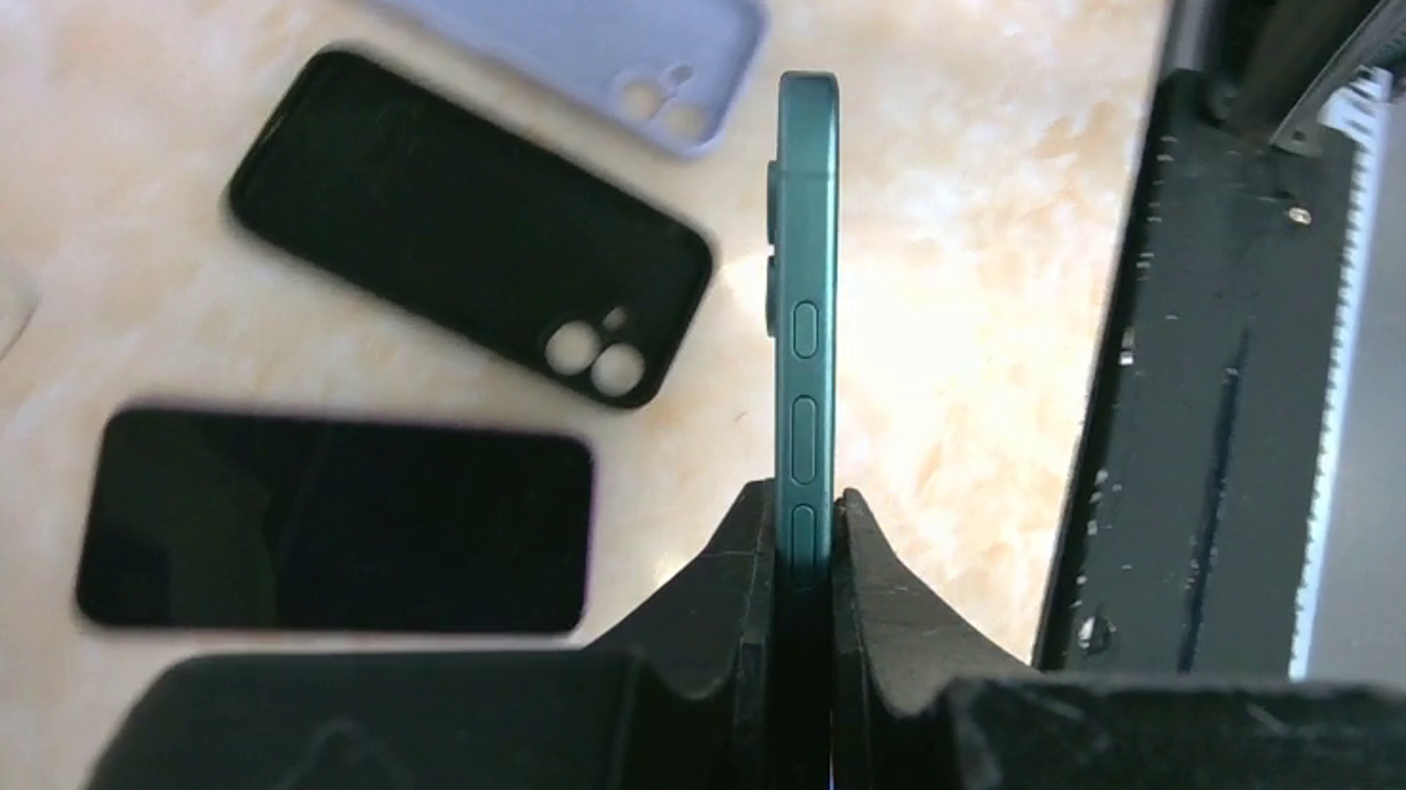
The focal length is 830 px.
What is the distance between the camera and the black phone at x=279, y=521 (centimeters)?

25.7 centimeters

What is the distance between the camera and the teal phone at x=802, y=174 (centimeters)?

10.2 centimeters

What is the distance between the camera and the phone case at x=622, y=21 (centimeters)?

31.1 centimeters

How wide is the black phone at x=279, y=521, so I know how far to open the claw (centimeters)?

6.7 centimeters

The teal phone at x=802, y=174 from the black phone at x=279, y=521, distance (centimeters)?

23.4 centimeters

